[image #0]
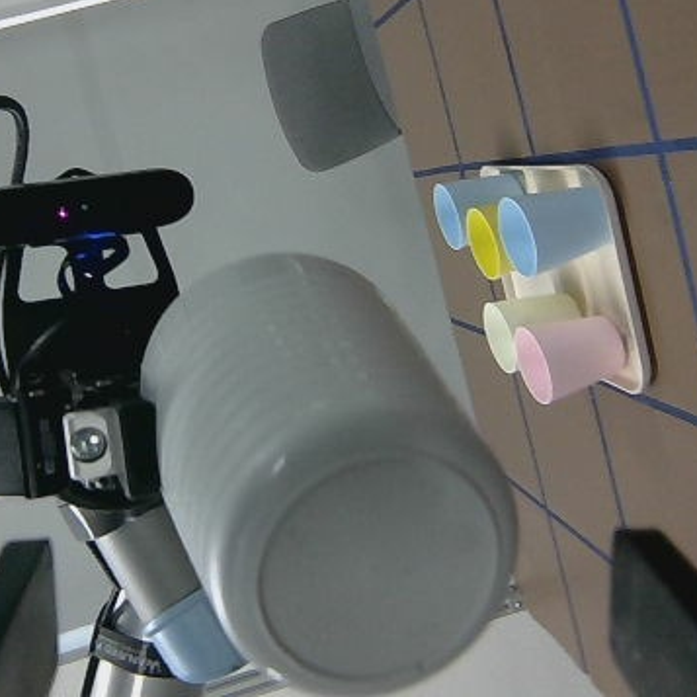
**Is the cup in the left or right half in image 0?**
Right.

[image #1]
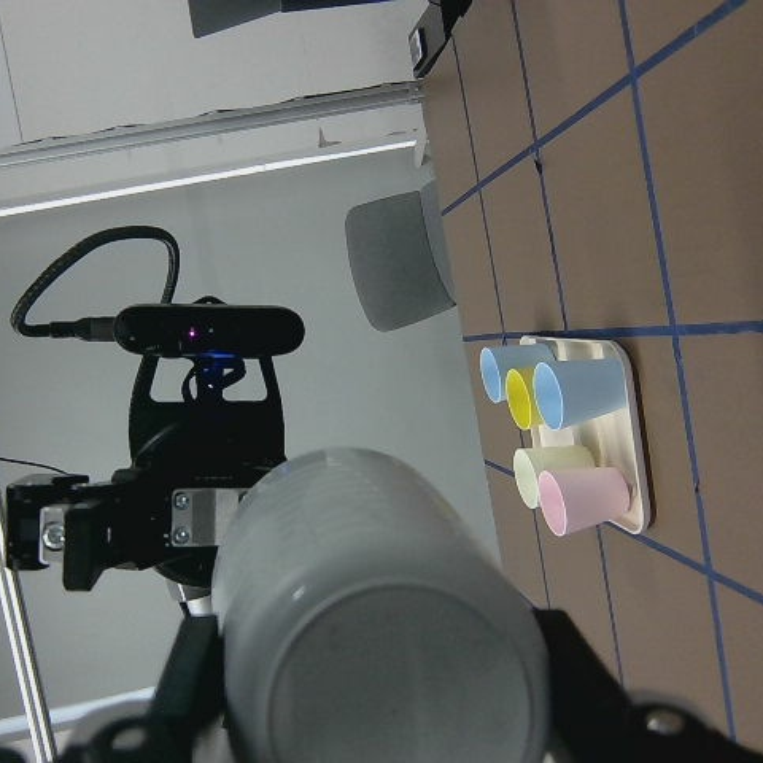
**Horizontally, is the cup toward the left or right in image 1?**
Right.

